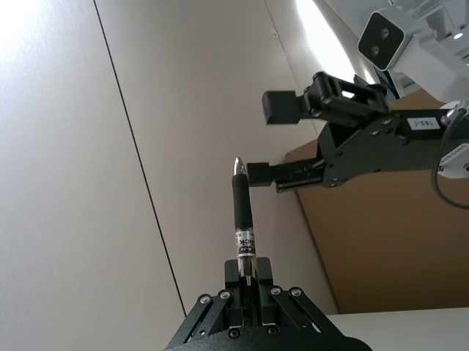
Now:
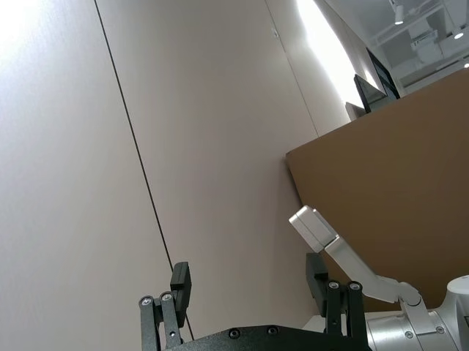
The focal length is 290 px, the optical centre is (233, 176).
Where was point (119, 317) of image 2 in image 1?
[118, 320]
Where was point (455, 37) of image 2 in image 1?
[454, 37]
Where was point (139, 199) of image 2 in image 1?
[139, 201]
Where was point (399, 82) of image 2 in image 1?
[398, 82]
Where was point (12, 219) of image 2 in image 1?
[11, 222]
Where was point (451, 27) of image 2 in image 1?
[450, 27]
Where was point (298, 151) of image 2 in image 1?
[298, 152]
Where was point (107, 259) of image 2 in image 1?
[106, 261]
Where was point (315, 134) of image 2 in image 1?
[315, 134]
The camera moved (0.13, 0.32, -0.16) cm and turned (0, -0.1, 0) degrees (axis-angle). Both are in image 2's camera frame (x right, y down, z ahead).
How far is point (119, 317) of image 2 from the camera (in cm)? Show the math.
In image 1: (118, 320)
Lens distortion: small
Corrected for the turn = (118, 320) rotated by (0, 0.1, 0) degrees = (119, 320)
Shift in y = 320 - 317 = 3 px, too small to triangulate
Depth ≈ 48.5 cm
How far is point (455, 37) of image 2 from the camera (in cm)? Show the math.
In image 1: (454, 37)
Lens distortion: small
Corrected for the turn = (454, 37) rotated by (0, 0.1, 0) degrees = (455, 37)
Shift in x = 455 - 455 = 0 px, too small to triangulate
Depth ≈ 338.5 cm
